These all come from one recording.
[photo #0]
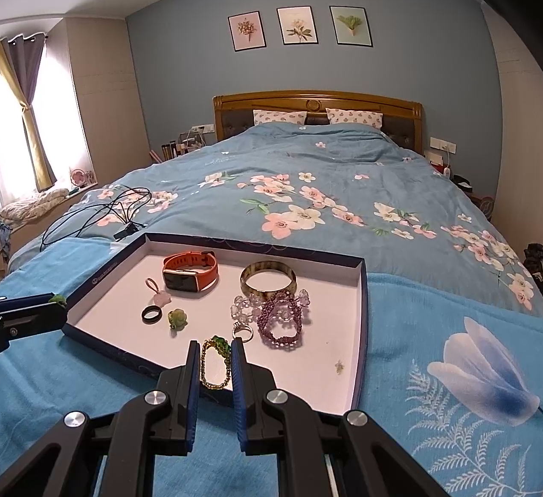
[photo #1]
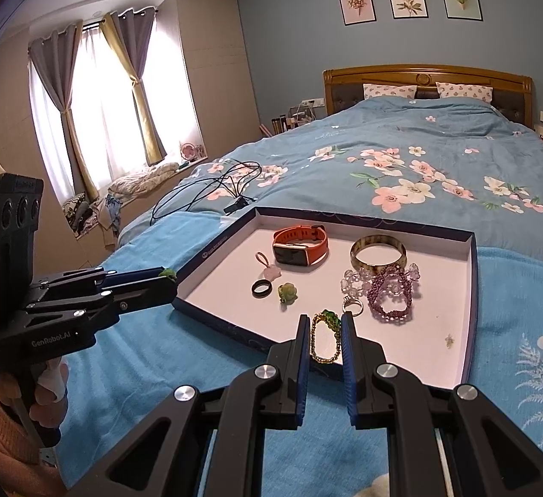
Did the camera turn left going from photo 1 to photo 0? No.
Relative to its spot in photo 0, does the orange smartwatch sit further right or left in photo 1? Right.
